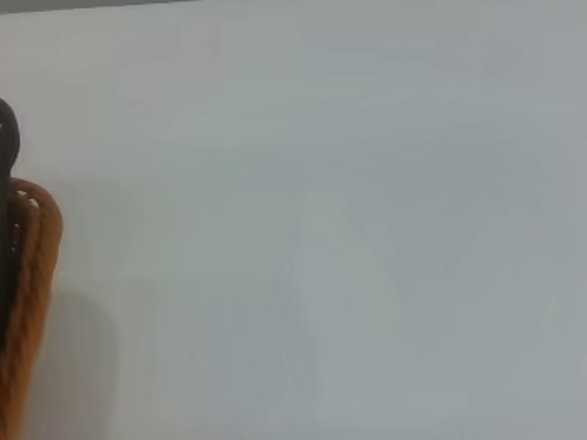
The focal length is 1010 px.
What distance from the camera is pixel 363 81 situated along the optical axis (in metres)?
0.645

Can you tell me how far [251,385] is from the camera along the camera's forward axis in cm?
48.9

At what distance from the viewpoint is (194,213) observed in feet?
1.877

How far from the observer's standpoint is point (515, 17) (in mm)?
680

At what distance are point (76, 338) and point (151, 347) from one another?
0.130 ft

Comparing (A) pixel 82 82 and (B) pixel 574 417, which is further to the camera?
(A) pixel 82 82

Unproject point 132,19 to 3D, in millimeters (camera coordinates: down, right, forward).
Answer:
(-136, -109, 707)

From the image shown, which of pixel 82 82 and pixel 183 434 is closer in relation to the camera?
pixel 183 434

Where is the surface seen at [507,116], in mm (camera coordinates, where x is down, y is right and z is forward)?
(-62, 128, 613)

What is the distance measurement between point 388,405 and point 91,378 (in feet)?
0.480

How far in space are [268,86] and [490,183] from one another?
0.522 feet

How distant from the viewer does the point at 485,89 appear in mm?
631

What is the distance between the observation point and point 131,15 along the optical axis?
0.708 m

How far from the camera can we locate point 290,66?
0.661m

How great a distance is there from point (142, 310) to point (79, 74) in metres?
0.208

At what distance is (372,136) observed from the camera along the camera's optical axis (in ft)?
1.996

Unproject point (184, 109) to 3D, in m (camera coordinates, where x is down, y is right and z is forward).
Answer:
(-0.068, -0.067, 0.636)

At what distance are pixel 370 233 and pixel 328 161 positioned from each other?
6.2 cm

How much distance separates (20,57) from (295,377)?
0.320 m

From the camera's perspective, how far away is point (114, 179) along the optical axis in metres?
0.595

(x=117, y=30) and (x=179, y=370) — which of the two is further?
(x=117, y=30)
